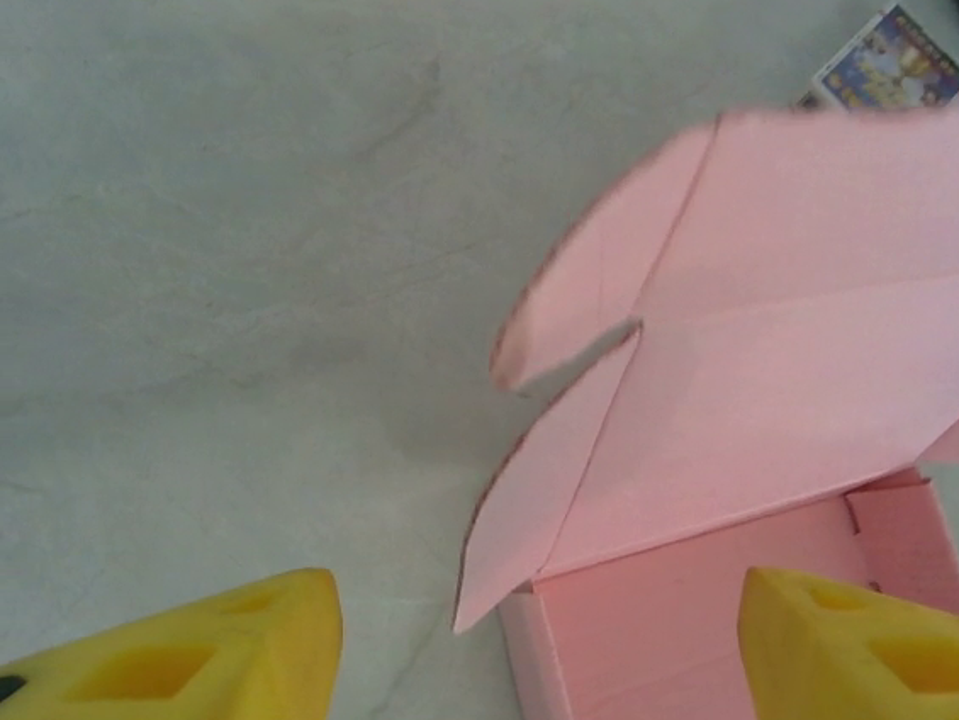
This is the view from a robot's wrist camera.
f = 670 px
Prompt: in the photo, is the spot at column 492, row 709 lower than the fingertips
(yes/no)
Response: Yes.

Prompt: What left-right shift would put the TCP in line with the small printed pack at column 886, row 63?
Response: For the small printed pack at column 886, row 63: 171 mm to the right.

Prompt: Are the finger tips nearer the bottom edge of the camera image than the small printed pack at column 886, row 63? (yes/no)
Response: Yes.

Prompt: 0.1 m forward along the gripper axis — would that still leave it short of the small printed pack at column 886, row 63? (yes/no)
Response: Yes

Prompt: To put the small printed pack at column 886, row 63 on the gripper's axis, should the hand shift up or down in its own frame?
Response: For pointing at the small printed pack at column 886, row 63, the required vertical shift in the gripper's own frame is up.

